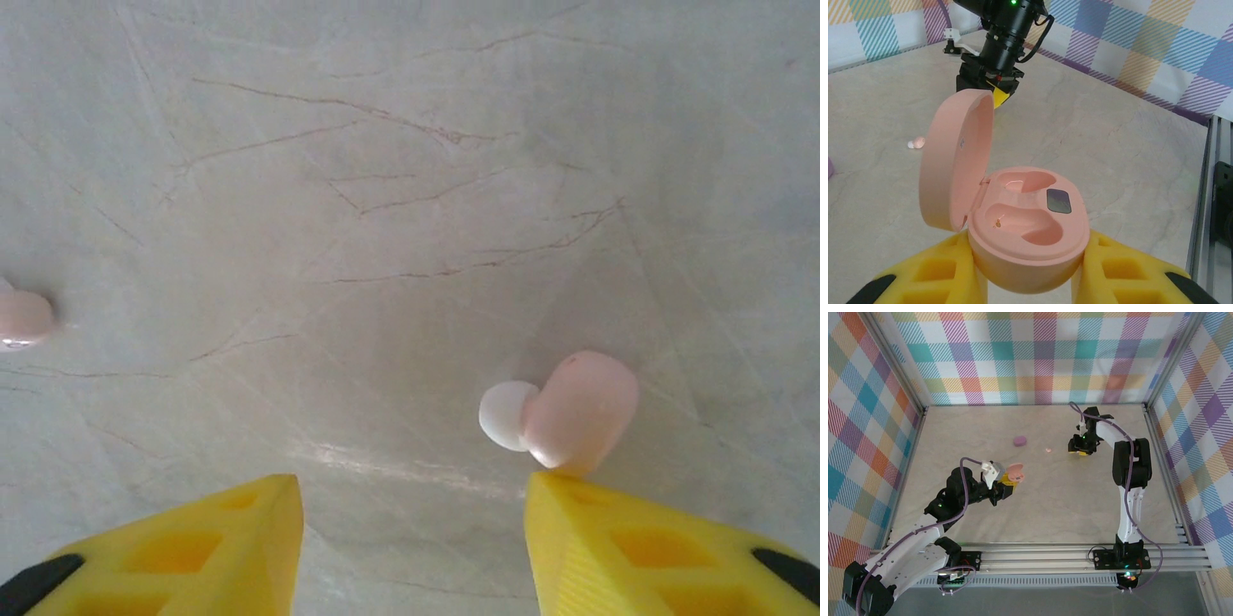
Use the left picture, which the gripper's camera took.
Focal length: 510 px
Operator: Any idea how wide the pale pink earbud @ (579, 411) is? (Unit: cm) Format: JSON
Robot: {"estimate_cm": 2.1}
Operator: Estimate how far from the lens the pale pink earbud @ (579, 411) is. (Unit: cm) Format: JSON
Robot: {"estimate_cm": 8.6}
